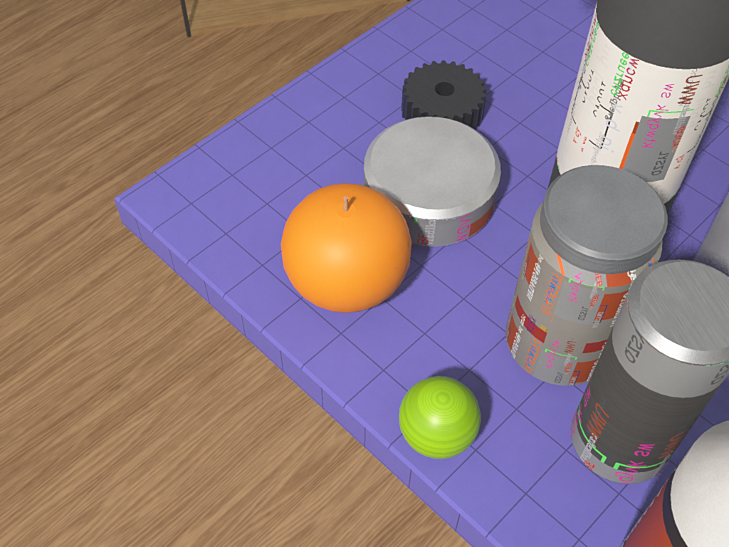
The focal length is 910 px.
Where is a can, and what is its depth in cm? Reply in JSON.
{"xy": [655, 371], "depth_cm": 38.5}
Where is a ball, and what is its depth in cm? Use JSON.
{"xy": [439, 417], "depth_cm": 45.5}
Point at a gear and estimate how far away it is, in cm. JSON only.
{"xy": [444, 93], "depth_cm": 63.0}
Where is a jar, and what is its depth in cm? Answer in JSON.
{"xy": [581, 269], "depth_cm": 42.6}
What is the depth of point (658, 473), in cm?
48.1
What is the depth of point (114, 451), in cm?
150.2
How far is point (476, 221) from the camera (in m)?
0.557
